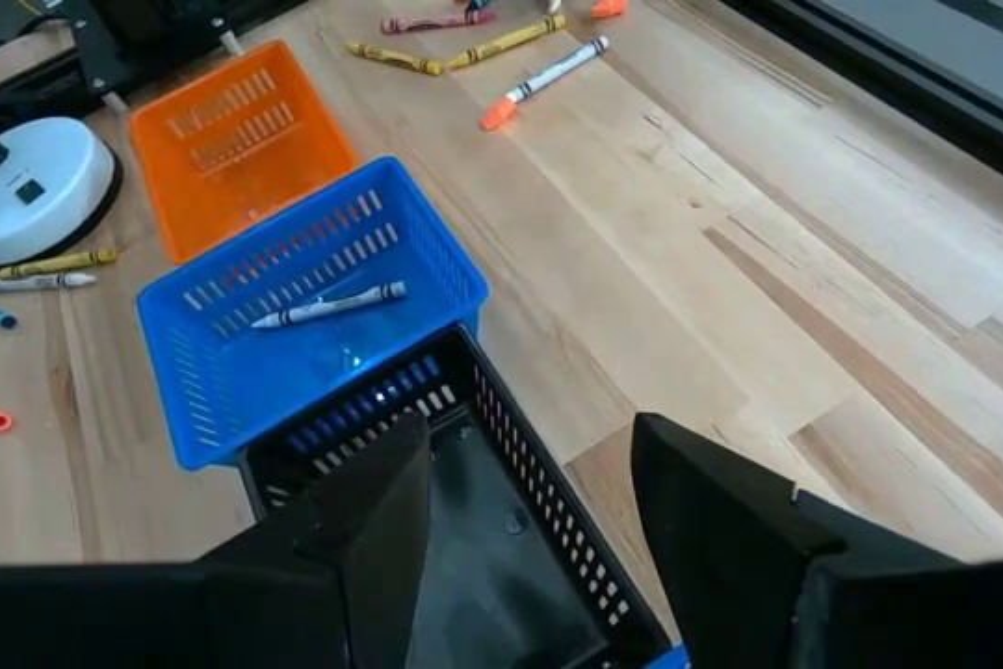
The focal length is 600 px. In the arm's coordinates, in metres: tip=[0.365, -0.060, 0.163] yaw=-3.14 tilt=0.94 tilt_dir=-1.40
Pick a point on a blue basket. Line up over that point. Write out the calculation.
Blue basket: pixel (363, 238)
Where the gripper would land: (594, 582)
Gap right in the picture ≈ -0.115 m
Gap up in the picture ≈ 0.188 m
Picture right, in the arm's axes = (cos(yaw), sin(yaw)) = (cos(-3.14), sin(-3.14)) = (-1.000, -0.002)
Picture up, in the arm's axes = (-sin(yaw), cos(yaw)) = (0.002, -1.000)
Move = gap right × picture right + gap up × picture up = -0.115 × (-1.000, -0.002) + 0.188 × (0.002, -1.000) = (0.115, -0.188) m
Target = tip + move = (0.365, -0.060) + (0.115, -0.188) = (0.480, -0.248) m
Distance to move = √(0.115² + (-0.188)²) = 0.220 m
Lined up already (within 0.02 m)? 0.220 ≥ 0.02, so no
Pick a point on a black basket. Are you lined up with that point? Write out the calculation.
Black basket: pixel (532, 603)
Where the gripper would land: (594, 582)
Gap right in the picture ≈ -0.028 m
Gap up in the picture ≈ -0.003 m
Picture right, in the arm's axes = (cos(yaw), sin(yaw)) = (cos(-3.14), sin(-3.14)) = (-1.000, -0.002)
Picture up, in the arm's axes = (-sin(yaw), cos(yaw)) = (0.002, -1.000)
Move = gap right × picture right + gap up × picture up = -0.028 × (-1.000, -0.002) + (-0.003) × (0.002, -1.000) = (0.028, 0.003) m
Target = tip + move = (0.365, -0.060) + (0.028, 0.003) = (0.393, -0.057) m
Distance to move = √(0.028² + 0.003²) = 0.028 m
Lined up (within 0.02 m)? 0.028 ≥ 0.02, so no
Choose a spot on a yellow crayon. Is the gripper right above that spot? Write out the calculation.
Yellow crayon: pixel (494, 49)
Where the gripper would land: (594, 582)
Gap right in the picture ≈ -0.039 m
Gap up in the picture ≈ 0.366 m
Picture right, in the arm's axes = (cos(yaw), sin(yaw)) = (cos(-3.14), sin(-3.14)) = (-1.000, -0.002)
Picture up, in the arm's axes = (-sin(yaw), cos(yaw)) = (0.002, -1.000)
Move = gap right × picture right + gap up × picture up = -0.039 × (-1.000, -0.002) + 0.366 × (0.002, -1.000) = (0.040, -0.366) m
Target = tip + move = (0.365, -0.060) + (0.040, -0.366) = (0.405, -0.426) m
Distance to move = √(0.040² + (-0.366)²) = 0.368 m
Lined up (within 0.02 m)? 0.368 ≥ 0.02, so no
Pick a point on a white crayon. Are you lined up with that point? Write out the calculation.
White crayon: pixel (390, 290)
Where the gripper would land: (594, 582)
Gap right in the picture ≈ -0.100 m
Gap up in the picture ≈ 0.160 m
Picture right, in the arm's axes = (cos(yaw), sin(yaw)) = (cos(-3.14), sin(-3.14)) = (-1.000, -0.002)
Picture up, in the arm's axes = (-sin(yaw), cos(yaw)) = (0.002, -1.000)
Move = gap right × picture right + gap up × picture up = -0.100 × (-1.000, -0.002) + 0.160 × (0.002, -1.000) = (0.100, -0.160) m
Target = tip + move = (0.365, -0.060) + (0.100, -0.160) = (0.465, -0.220) m
Distance to move = √(0.100² + (-0.160)²) = 0.189 m
Lined up (within 0.02 m)? 0.189 ≥ 0.02, so no
